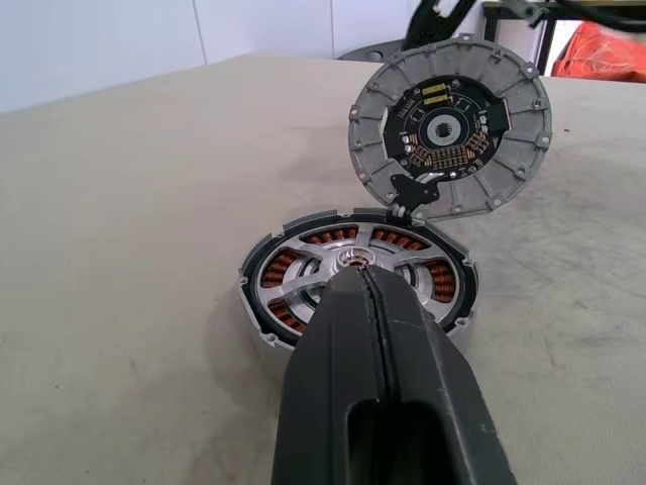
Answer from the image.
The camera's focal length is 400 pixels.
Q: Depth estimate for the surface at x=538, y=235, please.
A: Approx. 208 mm
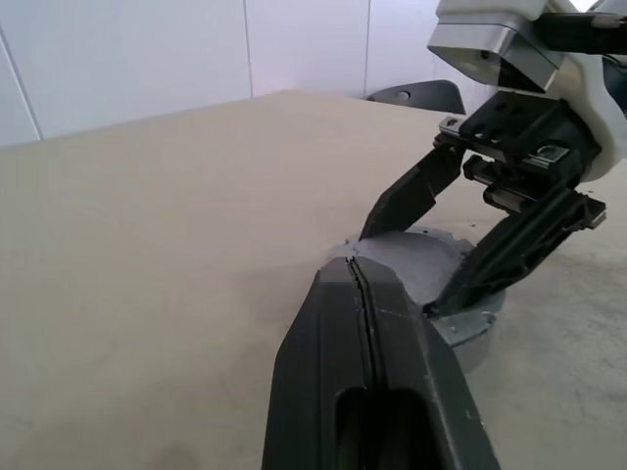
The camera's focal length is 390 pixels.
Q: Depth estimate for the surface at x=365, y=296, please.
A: Approx. 74 mm
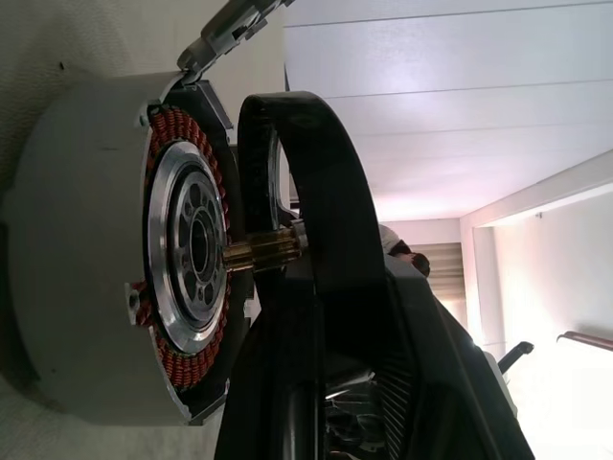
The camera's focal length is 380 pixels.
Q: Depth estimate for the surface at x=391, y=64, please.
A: Approx. 1086 mm
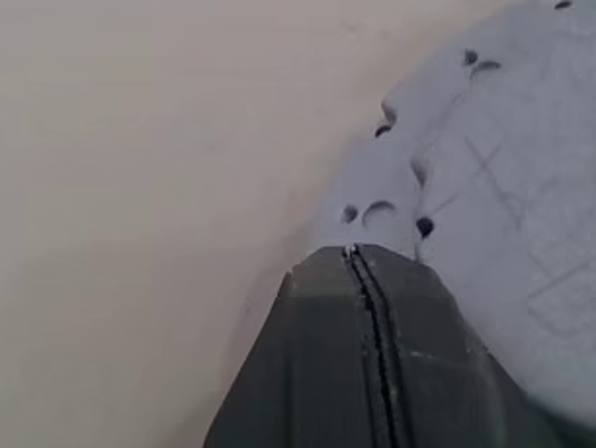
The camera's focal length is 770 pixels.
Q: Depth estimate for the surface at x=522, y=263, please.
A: Approx. 96 mm
